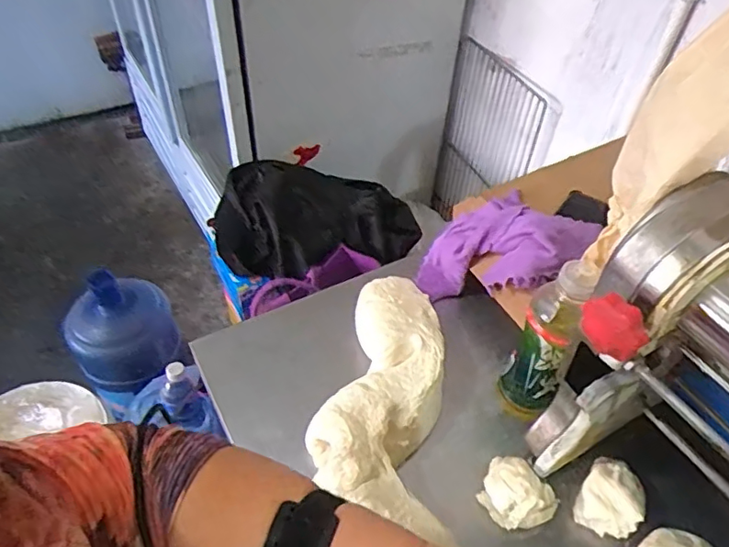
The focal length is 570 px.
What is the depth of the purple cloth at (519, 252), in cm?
77.7
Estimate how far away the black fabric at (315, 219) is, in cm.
113.3
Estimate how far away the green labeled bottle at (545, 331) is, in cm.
60.4
